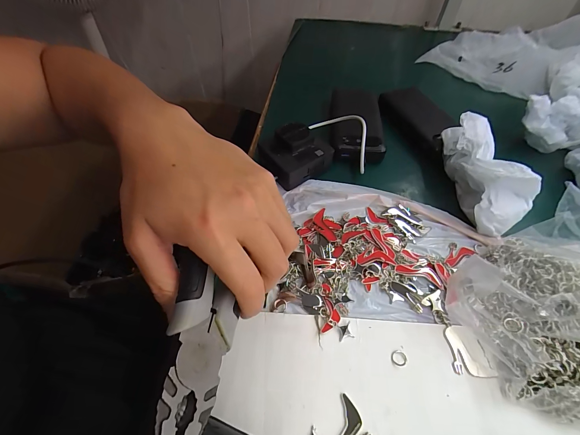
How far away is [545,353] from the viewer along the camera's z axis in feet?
0.722

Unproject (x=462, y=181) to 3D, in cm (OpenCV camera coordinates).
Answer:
(21.9, -4.6, 35.2)

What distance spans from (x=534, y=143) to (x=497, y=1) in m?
0.480

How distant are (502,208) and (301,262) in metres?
0.221

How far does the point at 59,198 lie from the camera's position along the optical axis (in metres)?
0.907

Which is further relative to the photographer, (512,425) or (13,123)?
(13,123)

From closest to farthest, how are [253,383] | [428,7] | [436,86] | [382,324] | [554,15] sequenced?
[253,383] < [382,324] < [436,86] < [554,15] < [428,7]

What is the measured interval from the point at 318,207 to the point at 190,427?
0.240 meters

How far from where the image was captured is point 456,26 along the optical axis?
0.687 meters

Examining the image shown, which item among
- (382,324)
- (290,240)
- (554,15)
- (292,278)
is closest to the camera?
(290,240)

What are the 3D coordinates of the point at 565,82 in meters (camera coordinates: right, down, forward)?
(0.380, -0.186, 0.382)

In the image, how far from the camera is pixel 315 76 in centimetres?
88.4

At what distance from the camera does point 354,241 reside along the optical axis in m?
0.305

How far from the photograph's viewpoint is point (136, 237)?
0.492 feet

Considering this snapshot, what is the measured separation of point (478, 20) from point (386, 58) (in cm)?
22.1

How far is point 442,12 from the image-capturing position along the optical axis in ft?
2.150

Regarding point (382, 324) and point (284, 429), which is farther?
point (382, 324)

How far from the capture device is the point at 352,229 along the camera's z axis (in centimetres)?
31.7

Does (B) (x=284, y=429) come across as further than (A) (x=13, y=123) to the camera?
No

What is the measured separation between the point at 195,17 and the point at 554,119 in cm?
101.4

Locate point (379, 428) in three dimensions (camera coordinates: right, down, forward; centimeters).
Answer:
(6.8, 16.0, 21.1)

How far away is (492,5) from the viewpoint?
66.0cm

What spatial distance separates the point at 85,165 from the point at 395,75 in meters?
0.991
